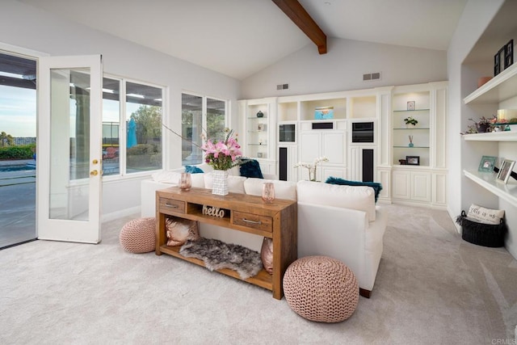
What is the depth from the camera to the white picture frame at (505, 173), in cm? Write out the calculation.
Opposite edges: (506, 159), (506, 184)
Real size across the line of sight ≈ 23.7 cm
Size in the image = 184 - 159 = 25 px
Focal length ≈ 270 px
Depth = focal length × real size / size in the image = 270 × 23.7 / 25 = 256.0 cm
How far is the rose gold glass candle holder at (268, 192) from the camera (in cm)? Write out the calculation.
Opposite edges: (268, 181), (268, 202)
Real size across the line of sight ≈ 18.1 cm
Size in the image = 202 - 181 = 21 px
Depth = focal length × real size / size in the image = 270 × 18.1 / 21 = 232.7 cm
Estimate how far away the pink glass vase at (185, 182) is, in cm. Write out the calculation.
Opposite edges: (184, 172), (184, 191)
Real size across the line of sight ≈ 19.5 cm
Size in the image = 191 - 172 = 19 px
Depth = focal length × real size / size in the image = 270 × 19.5 / 19 = 277.1 cm
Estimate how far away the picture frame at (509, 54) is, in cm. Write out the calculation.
Opposite edges: (512, 39), (503, 69)
Real size across the line of sight ≈ 28.8 cm
Size in the image = √((512 - 503)² + (69 - 39)²) = 31 px
Depth = focal length × real size / size in the image = 270 × 28.8 / 31 = 250.8 cm
